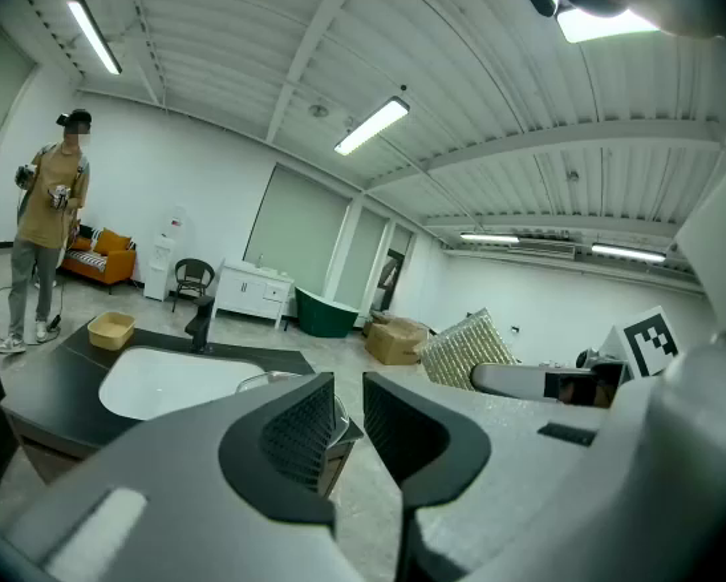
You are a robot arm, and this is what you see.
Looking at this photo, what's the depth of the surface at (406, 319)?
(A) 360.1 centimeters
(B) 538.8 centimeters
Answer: A
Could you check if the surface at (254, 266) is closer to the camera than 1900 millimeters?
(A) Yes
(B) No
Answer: B
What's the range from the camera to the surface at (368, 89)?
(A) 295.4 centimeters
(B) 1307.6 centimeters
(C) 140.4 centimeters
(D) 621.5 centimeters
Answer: C
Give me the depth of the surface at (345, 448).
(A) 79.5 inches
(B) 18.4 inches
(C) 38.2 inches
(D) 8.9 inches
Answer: B
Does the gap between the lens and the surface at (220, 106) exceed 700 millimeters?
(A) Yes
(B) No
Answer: A
